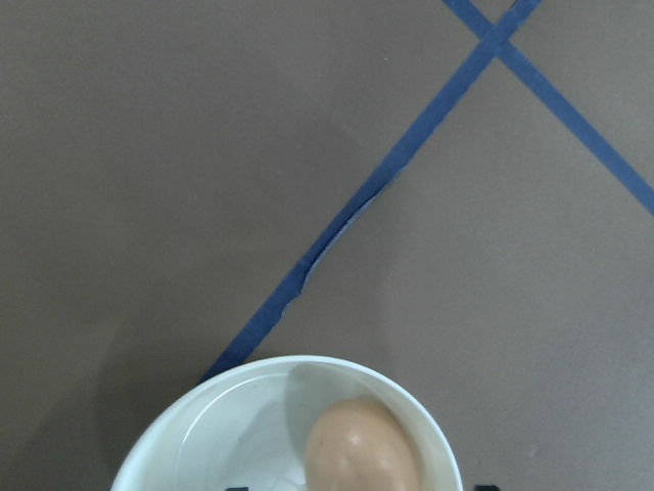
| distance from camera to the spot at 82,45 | 7.3 inches |
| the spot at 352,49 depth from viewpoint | 8.1 inches |
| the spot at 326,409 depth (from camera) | 7.8 inches |
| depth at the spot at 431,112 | 8.4 inches |
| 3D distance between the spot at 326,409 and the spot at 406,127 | 5.0 inches |
